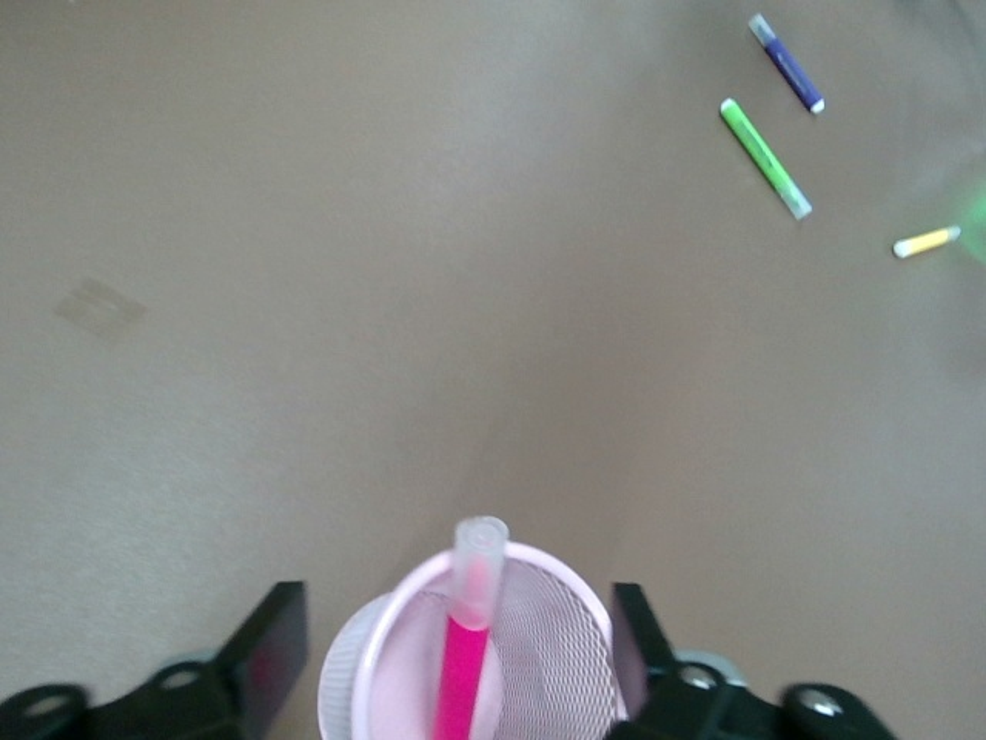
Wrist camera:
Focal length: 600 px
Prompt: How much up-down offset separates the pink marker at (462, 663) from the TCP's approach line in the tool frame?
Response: down 1.4 inches

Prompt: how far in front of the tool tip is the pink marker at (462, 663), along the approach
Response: ~1.2 inches

